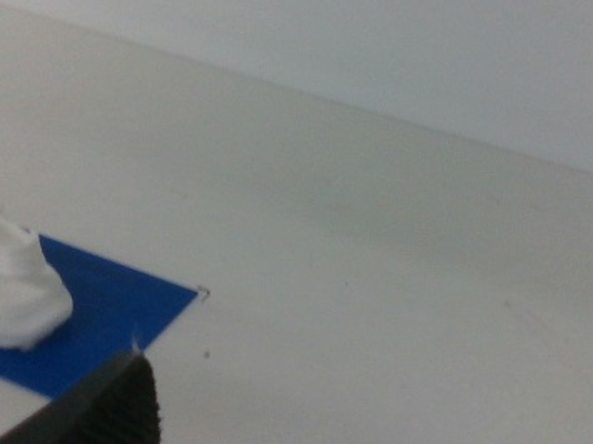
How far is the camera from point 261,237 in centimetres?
49.3

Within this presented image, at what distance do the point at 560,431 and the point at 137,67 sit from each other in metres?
0.506

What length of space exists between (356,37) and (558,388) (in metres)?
0.353

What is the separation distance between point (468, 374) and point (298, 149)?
0.867ft

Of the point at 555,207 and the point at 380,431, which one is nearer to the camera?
the point at 380,431

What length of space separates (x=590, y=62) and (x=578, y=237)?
0.147m

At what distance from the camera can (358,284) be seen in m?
0.463

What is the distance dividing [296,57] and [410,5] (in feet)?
0.367

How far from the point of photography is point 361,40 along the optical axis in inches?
25.14

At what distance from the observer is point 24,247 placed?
36.8 cm

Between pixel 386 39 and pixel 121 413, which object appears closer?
pixel 121 413

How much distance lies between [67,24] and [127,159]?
260 millimetres

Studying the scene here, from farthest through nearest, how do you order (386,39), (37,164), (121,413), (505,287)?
(386,39) → (37,164) → (505,287) → (121,413)

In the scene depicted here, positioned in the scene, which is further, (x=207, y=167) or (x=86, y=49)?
(x=86, y=49)

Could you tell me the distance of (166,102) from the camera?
0.656 m

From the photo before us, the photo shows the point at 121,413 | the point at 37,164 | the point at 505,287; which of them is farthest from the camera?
the point at 37,164

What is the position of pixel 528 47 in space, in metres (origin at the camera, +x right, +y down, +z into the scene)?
(0.187, -0.141, 0.598)

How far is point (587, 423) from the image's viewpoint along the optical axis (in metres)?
0.385

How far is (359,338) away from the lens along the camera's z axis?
0.422 m

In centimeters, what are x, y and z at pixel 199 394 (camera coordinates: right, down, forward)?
(-4.7, 8.4, 37.3)

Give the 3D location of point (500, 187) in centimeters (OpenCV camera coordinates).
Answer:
(16.3, -2.7, 59.7)

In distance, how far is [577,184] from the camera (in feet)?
2.036

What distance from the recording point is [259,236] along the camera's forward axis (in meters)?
0.495
